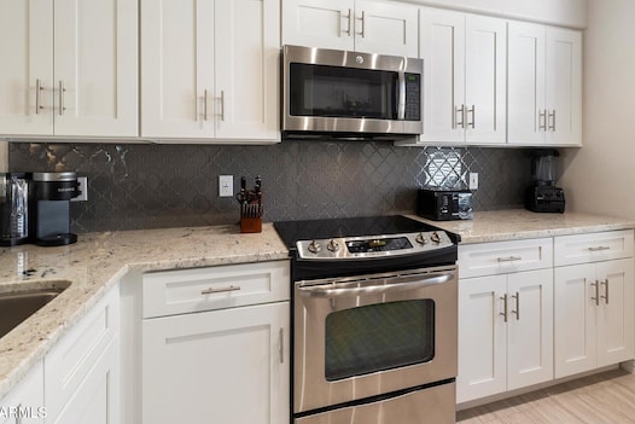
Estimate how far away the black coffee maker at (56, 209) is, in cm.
164.3
